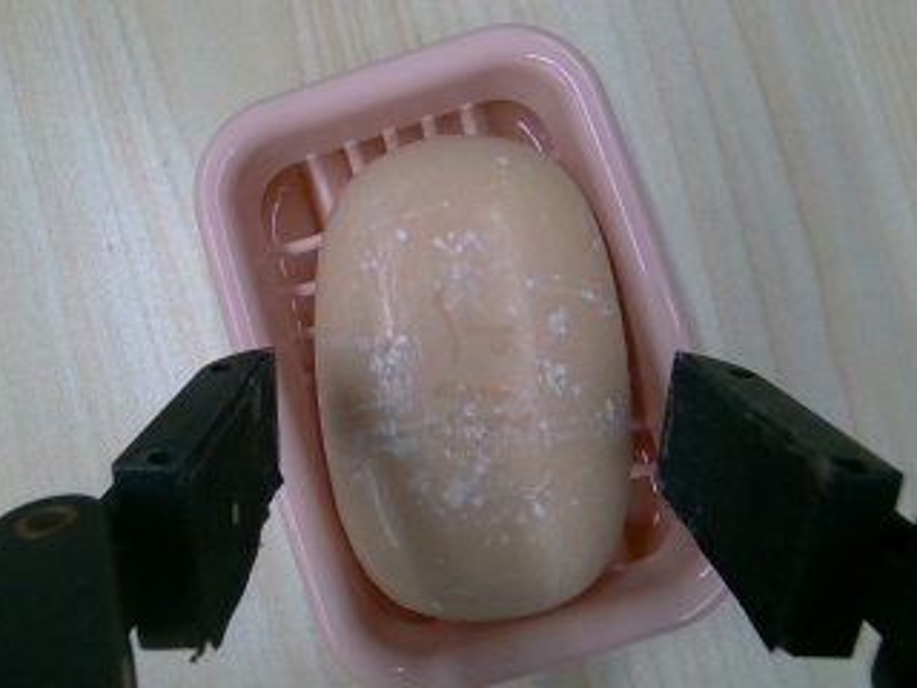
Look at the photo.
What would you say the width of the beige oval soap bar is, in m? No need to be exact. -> 0.06 metres
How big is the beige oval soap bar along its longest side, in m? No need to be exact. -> 0.09 metres
